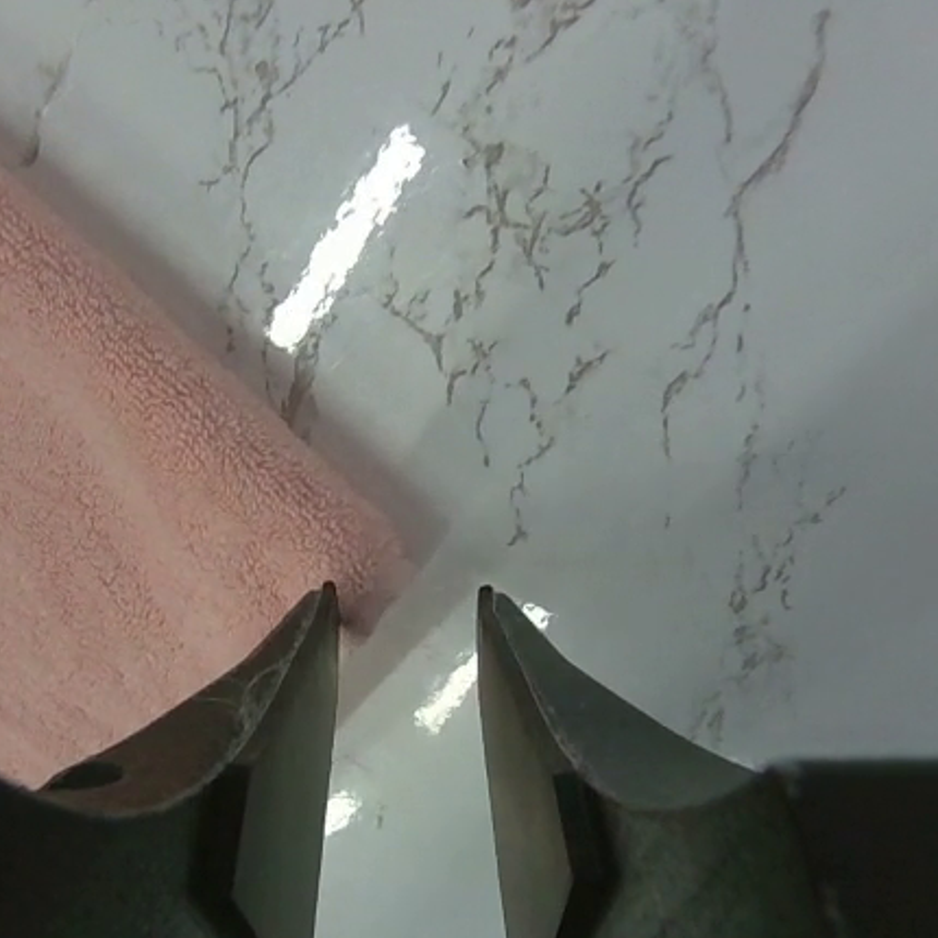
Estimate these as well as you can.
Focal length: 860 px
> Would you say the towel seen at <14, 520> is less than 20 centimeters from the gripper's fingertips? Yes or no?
Yes.
